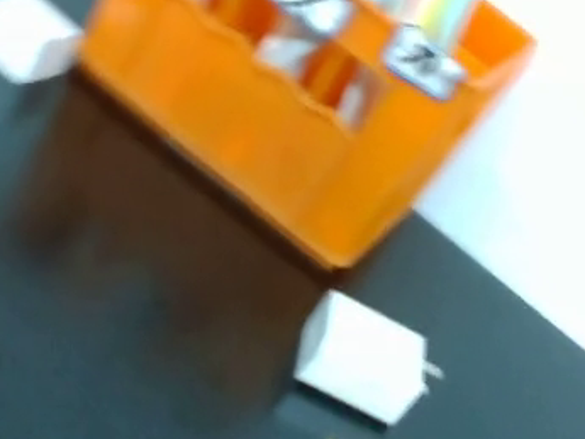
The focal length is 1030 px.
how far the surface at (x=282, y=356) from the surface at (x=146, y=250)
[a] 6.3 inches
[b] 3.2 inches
b
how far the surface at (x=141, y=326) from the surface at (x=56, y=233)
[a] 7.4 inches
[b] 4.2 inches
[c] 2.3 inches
c
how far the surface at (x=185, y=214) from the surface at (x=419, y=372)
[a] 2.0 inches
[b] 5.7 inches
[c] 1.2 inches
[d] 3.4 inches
b
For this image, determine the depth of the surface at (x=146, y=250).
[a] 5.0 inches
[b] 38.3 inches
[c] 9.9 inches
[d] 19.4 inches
d
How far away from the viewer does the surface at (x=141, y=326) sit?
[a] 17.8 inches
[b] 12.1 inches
a
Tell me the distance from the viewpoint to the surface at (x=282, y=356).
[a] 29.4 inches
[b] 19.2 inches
b
